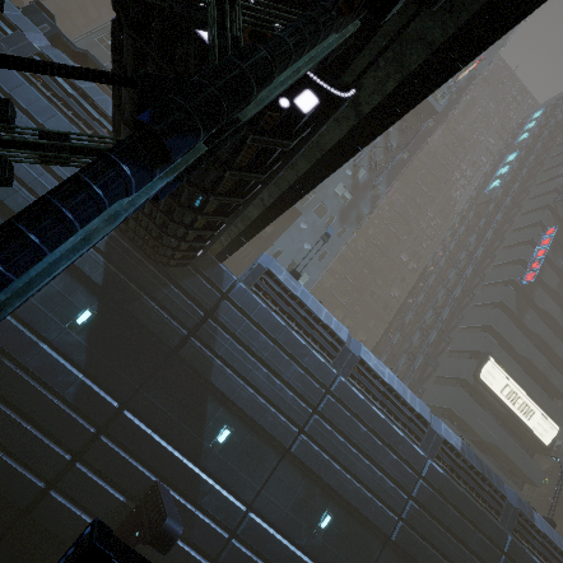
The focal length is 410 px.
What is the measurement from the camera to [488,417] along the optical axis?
35272 mm

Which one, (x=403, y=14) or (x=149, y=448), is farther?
(x=149, y=448)

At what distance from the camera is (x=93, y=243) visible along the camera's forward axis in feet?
12.5

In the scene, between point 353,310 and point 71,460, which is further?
point 353,310

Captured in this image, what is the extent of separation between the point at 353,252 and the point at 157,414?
5317cm

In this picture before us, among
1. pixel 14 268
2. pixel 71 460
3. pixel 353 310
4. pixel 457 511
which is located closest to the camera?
pixel 14 268

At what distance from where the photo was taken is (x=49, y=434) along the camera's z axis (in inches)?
577

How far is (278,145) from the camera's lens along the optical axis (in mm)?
5894

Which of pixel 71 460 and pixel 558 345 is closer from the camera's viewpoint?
pixel 71 460

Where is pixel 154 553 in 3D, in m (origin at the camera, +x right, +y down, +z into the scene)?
(-3.99, 8.76, 15.06)

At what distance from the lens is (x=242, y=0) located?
526cm

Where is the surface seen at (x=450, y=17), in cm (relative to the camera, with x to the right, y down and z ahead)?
(202, -317, 435)

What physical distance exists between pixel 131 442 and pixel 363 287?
51497 millimetres

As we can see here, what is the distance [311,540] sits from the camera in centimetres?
1707

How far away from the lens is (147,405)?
51.5 ft

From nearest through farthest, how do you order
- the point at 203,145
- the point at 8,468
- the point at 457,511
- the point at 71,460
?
the point at 203,145
the point at 8,468
the point at 71,460
the point at 457,511

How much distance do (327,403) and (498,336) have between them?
27.5 metres

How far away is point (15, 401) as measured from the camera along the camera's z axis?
14.3 metres

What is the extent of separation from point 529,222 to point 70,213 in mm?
51009

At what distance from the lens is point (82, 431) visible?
1478 centimetres

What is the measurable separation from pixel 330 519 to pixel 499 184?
4883 cm

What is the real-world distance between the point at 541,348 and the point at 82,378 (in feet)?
139

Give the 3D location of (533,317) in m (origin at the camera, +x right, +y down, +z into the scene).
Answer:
(25.48, 3.59, 39.10)
